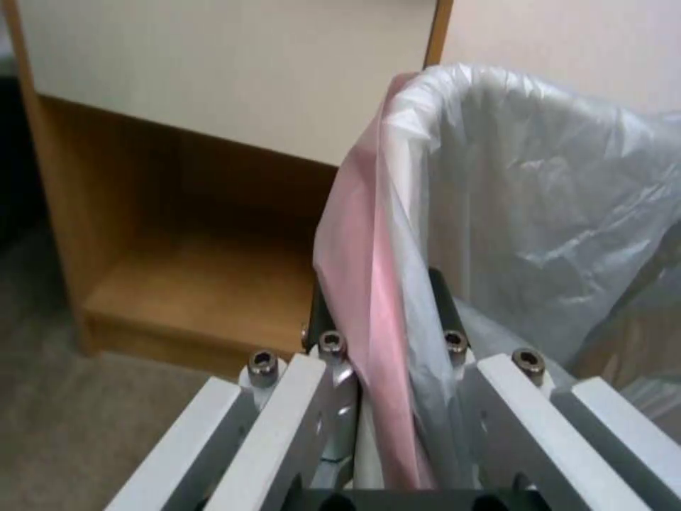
Give me the range from the camera to the spot at [151, 392].
A: 46.0 cm
B: 28.2 cm

A: 46.0 cm

Please compute the straight-line distance between the spot at [235, 130] and the spot at [49, 96].
A: 7.7 cm
B: 4.9 cm
C: 18.8 cm
D: 12.0 cm

C: 18.8 cm

Which of the spot at [311, 58] and the spot at [594, 30] is the camera farther from?
A: the spot at [311, 58]
B: the spot at [594, 30]

B: the spot at [594, 30]

